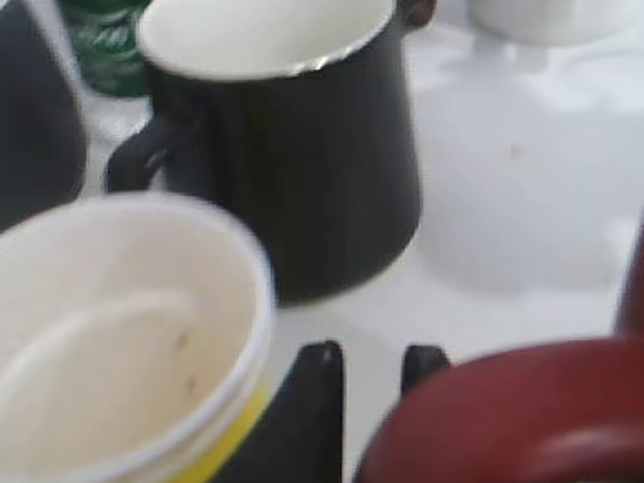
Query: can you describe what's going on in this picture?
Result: it's a blurry close-up of a white surface with some cups and other items on it. there's a dark mug with a pale inside, a white and yellow cup at the lower left, and a shiny dark red object at the lower right. something green is partly visible at the top left, and two dark gripper tips poke in at the bottom.
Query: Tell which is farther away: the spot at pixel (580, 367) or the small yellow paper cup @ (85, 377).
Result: The small yellow paper cup @ (85, 377).
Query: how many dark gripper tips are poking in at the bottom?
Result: there are two.
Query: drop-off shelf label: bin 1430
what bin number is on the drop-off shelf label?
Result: bin 1430
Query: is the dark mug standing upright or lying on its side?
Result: it's standing upright.
